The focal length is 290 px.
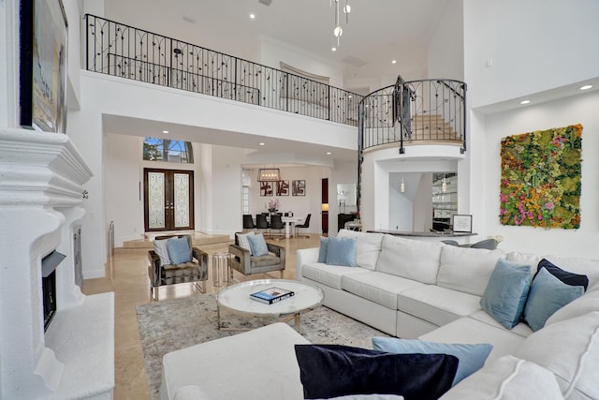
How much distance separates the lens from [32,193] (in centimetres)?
117

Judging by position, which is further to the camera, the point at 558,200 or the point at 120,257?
the point at 120,257

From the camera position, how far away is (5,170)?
42.6 inches

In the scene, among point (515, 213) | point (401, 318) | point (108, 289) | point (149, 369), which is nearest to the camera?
point (149, 369)

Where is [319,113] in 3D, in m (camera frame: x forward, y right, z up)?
(8.88, 0.62, 2.65)

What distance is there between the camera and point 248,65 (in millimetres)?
8516

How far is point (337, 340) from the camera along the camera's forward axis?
8.97 ft

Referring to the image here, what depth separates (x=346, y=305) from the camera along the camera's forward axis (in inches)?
130

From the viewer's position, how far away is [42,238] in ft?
4.07

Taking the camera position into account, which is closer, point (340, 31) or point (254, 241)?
point (340, 31)

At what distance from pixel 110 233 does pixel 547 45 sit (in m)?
9.39

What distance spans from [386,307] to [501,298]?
3.42 feet

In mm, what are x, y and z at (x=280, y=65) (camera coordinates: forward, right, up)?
(8375, -557, 3913)

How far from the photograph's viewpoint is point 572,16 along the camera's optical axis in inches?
163

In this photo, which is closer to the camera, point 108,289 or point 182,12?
point 108,289

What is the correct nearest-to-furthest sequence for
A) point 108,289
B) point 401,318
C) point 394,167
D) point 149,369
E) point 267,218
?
point 149,369 → point 401,318 → point 108,289 → point 394,167 → point 267,218

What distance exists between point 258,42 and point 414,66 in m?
5.21

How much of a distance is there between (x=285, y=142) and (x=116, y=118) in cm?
342

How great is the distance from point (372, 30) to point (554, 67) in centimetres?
452

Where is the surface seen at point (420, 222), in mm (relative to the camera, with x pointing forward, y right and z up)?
(8125, 3414, -633)

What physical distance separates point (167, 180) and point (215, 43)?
186 inches

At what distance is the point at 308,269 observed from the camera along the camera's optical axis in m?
3.94

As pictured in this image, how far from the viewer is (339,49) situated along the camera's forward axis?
855cm
